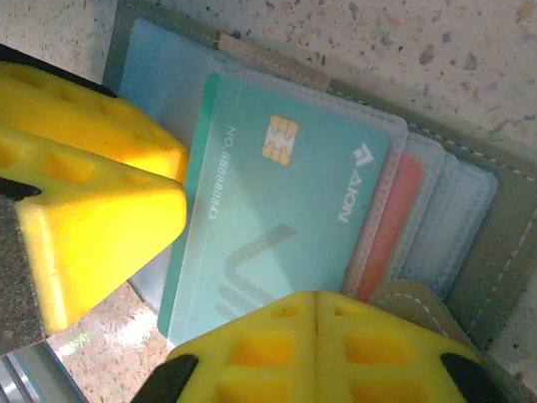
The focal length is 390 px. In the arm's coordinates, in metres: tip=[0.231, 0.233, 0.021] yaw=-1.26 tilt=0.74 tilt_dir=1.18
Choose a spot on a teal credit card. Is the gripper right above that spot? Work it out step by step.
Teal credit card: at (281, 213)
Spot straight below the gripper: (345, 297)
Gap right in the picture ≈ -0.009 m
Gap up in the picture ≈ 0.023 m
Picture right, in the arm's axes = (cos(yaw), sin(yaw)) = (cos(-1.26), sin(-1.26)) = (0.306, -0.952)
Picture up, in the arm's axes = (-sin(yaw), cos(yaw)) = (0.952, 0.306)
Move = gap right × picture right + gap up × picture up = -0.009 × (0.306, -0.952) + 0.023 × (0.952, 0.306) = (0.019, 0.016) m
New position = tip + move = (0.231, 0.233) + (0.019, 0.016) = (0.250, 0.249) m
Distance to move = √(0.019² + 0.016²) = 0.025 m
Lined up (within 0.02 m)? 0.025 ≥ 0.02, so no
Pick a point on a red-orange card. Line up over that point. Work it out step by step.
Red-orange card: at (386, 223)
Spot straight below the gripper: (345, 297)
Gap right in the picture ≈ 0.017 m
Gap up in the picture ≈ 0.022 m
Picture right, in the arm's axes = (cos(yaw), sin(yaw)) = (cos(-1.26), sin(-1.26)) = (0.306, -0.952)
Picture up, in the arm's axes = (-sin(yaw), cos(yaw)) = (0.952, 0.306)
Move = gap right × picture right + gap up × picture up = 0.017 × (0.306, -0.952) + 0.022 × (0.952, 0.306) = (0.026, -0.009) m
New position = tip + move = (0.231, 0.233) + (0.026, -0.009) = (0.257, 0.224) m
Distance to move = √(0.026² + (-0.009)²) = 0.028 m
Already lined up (within 0.02 m)? 0.028 ≥ 0.02, so no
